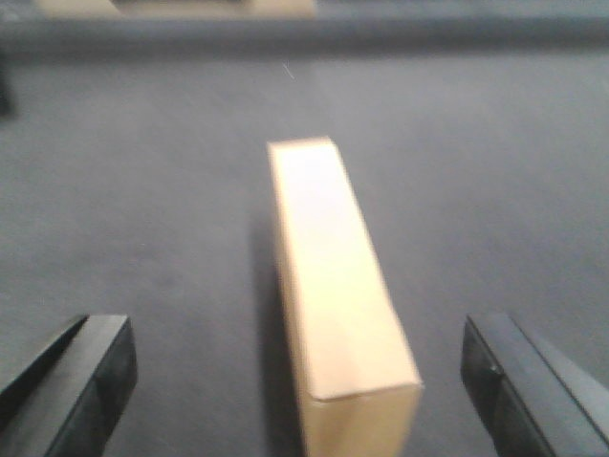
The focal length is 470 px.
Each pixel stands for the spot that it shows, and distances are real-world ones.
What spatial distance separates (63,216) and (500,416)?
1.751 feet

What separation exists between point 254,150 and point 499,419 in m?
0.575

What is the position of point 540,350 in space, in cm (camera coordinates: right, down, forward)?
(4.9, 2.6, 10.2)

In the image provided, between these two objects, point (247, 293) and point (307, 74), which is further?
point (307, 74)

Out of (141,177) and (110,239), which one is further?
(141,177)

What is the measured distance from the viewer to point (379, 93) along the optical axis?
30.72 inches

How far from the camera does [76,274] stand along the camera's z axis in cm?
47.1

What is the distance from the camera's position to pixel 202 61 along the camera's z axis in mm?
832

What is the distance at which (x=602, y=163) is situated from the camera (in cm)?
65.9

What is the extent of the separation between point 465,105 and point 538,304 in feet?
1.282

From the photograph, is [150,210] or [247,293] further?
[150,210]

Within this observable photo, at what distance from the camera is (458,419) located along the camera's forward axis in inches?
15.52

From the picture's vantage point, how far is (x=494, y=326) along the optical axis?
0.362 feet

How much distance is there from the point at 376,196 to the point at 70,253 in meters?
0.354

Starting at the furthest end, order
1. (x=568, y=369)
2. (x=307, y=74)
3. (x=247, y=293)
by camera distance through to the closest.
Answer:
(x=307, y=74) → (x=247, y=293) → (x=568, y=369)

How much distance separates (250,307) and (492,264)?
26.4 centimetres

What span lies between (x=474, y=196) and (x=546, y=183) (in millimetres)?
107

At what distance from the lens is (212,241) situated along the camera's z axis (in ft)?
1.679

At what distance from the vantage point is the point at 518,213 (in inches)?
22.77

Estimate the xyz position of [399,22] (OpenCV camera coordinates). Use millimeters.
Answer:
(177, -387, 875)

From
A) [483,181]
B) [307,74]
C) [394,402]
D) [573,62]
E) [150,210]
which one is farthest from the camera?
[573,62]

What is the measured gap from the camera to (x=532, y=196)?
60.2 cm

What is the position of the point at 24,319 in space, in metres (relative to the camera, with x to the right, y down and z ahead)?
(-0.256, 0.083, 0.431)
